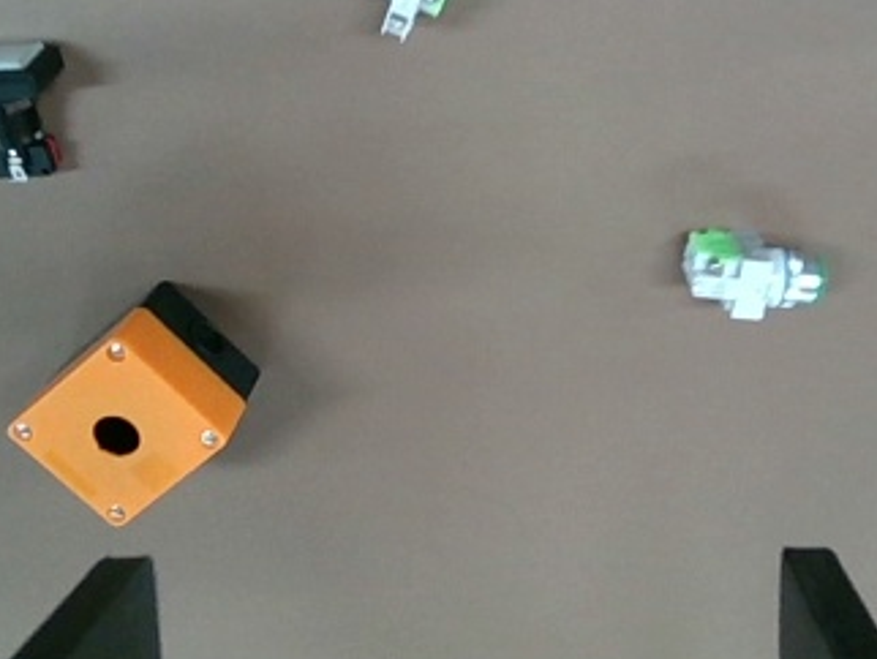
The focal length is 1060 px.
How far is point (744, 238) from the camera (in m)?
0.509
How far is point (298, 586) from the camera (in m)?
0.589
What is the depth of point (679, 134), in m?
0.497
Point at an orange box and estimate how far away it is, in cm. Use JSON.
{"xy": [129, 401], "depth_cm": 47.4}
